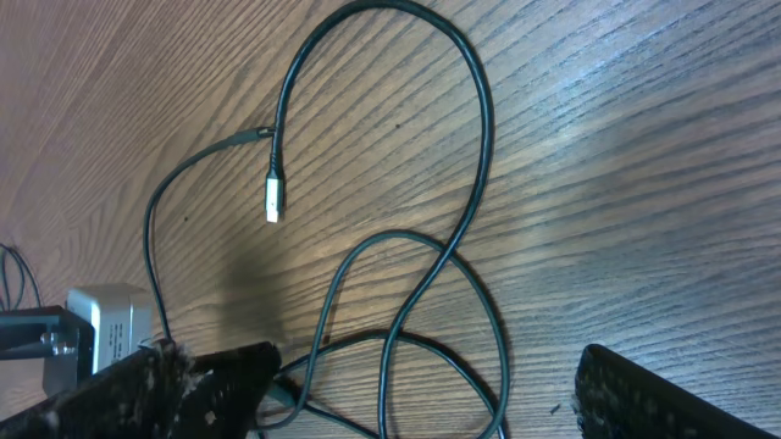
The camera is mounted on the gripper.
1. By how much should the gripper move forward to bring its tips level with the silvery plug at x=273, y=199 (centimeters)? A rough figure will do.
About 16 cm, forward only.
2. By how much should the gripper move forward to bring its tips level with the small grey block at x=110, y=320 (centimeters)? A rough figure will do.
About 7 cm, forward only.
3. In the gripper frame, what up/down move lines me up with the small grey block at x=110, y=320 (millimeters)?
It's 42 mm down in the gripper's frame.
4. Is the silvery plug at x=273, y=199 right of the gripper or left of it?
left
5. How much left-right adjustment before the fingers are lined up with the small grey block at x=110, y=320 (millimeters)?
Estimate: 122 mm left.
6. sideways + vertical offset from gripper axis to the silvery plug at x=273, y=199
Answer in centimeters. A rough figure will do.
Go 7 cm left and 2 cm down.
